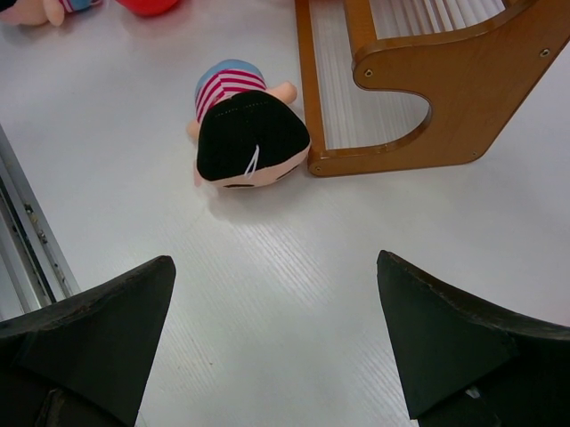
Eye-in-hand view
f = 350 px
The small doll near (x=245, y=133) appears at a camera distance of 13 in.
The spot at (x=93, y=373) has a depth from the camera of 3 in.
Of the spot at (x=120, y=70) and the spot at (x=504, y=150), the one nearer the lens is the spot at (x=504, y=150).
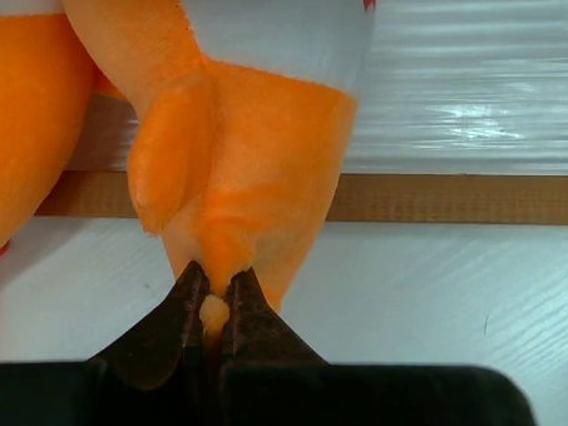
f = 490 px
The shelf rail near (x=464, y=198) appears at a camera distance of 8 in.
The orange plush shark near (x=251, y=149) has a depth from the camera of 5 in.
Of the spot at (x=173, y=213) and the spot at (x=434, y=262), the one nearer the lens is the spot at (x=173, y=213).
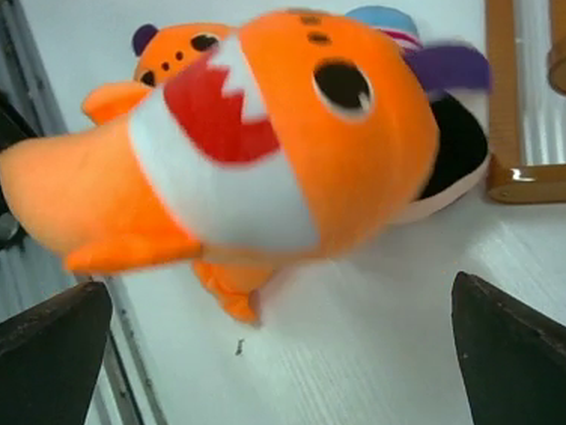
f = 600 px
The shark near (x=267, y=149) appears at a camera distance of 8 in.
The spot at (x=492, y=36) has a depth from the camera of 16 in.
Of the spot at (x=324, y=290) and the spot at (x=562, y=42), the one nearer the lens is the spot at (x=562, y=42).
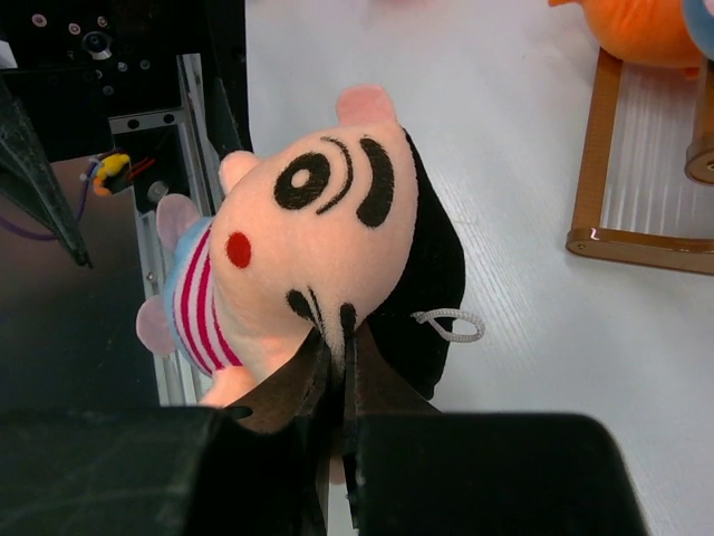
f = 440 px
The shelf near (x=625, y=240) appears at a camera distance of 13 in.
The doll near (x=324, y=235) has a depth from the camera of 5 in.
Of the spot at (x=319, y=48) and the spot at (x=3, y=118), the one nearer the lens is the spot at (x=3, y=118).
